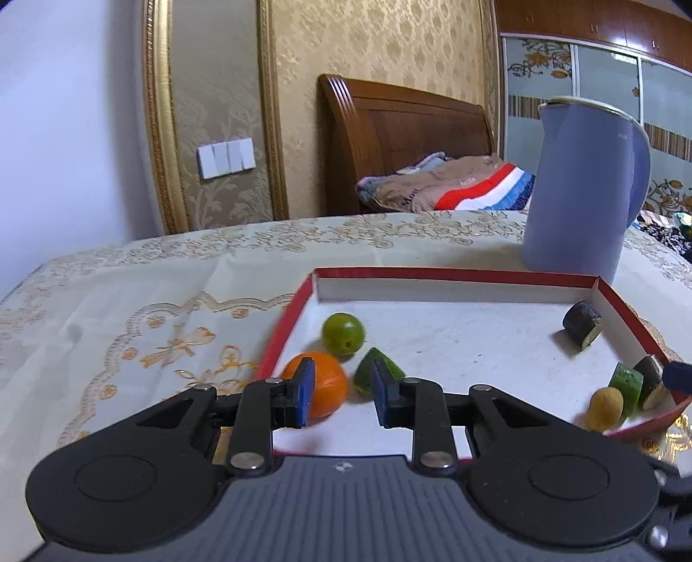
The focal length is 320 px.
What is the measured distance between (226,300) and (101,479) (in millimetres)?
297

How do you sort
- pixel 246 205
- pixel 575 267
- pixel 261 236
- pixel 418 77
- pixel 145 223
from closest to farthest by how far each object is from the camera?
pixel 575 267 → pixel 261 236 → pixel 145 223 → pixel 246 205 → pixel 418 77

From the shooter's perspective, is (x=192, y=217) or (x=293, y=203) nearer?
(x=192, y=217)

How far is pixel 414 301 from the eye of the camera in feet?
1.02

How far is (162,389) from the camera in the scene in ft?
0.70

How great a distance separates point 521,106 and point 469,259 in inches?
133.58

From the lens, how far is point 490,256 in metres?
0.41

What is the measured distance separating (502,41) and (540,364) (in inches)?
148.59

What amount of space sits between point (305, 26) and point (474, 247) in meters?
1.01

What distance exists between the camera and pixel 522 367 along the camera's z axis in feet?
0.73

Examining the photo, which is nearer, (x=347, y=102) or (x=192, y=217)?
(x=192, y=217)

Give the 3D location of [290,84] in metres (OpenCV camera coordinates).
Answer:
(-0.175, -0.676, 0.920)

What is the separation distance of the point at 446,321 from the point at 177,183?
728 millimetres

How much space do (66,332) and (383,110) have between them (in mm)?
1307

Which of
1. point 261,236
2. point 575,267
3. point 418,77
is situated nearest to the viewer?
point 575,267

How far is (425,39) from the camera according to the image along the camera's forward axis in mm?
1399

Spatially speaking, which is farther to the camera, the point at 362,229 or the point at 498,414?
the point at 362,229

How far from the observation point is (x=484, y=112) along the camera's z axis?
210.5 centimetres

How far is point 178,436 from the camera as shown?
6.4cm

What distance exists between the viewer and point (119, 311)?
12.53 inches

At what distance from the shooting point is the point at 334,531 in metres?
0.04

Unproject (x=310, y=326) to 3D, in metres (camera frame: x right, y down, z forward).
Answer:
(-0.028, 0.035, 0.285)

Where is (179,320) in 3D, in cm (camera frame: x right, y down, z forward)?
(-16.8, 3.4, 30.2)
